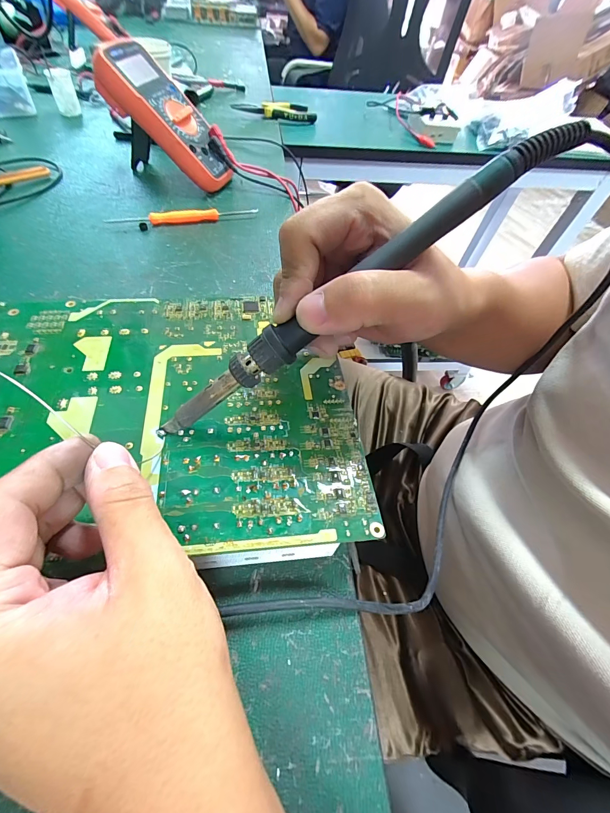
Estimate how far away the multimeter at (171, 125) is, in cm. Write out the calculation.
Edge pixels: (128, 39), (208, 193)
True span across the view: about 21.5 cm
Span in pixels = sqrt((208 - 128)^2 + (193 - 39)^2) = 174 px
Focal length: about 340 px
Distance from the camera = focal length * true span / span in pixels = 340 * 21.5 / 174 = 42.0 cm
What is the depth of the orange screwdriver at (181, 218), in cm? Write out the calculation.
Edge pixels: (108, 224), (256, 208)
True span across the view: about 17.6 cm
Span in pixels = sqrt((256 - 108)^2 + (224 - 208)^2) = 149 px
Distance from the camera = focal length * true span / span in pixels = 340 * 17.6 / 149 = 40.2 cm
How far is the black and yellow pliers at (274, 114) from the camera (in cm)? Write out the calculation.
Edge pixels: (232, 104), (317, 116)
True span across the view: about 15.8 cm
Span in pixels = sqrt((317 - 232)^2 + (116 - 104)^2) = 86 px
Distance from the camera = focal length * true span / span in pixels = 340 * 15.8 / 86 = 62.5 cm
